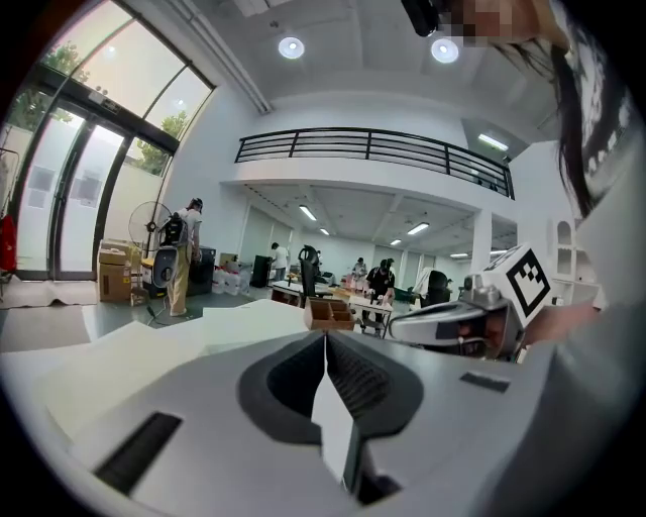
Input: What's the spatial distance between the surface at x=231, y=191 and the surface at x=239, y=132? Measure in cm. Roughly is fine. Number only.
Output: 153
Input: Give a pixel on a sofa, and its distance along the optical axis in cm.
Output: not in frame
Input: What's the distance from my viewpoint to the organiser at x=329, y=312? Measure in cm. Roughly is fine. Number only.
Output: 65
Input: Is the surface at x=217, y=283 in excess of 400 cm from the lens?
Output: no
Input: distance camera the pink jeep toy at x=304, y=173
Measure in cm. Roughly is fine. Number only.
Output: not visible
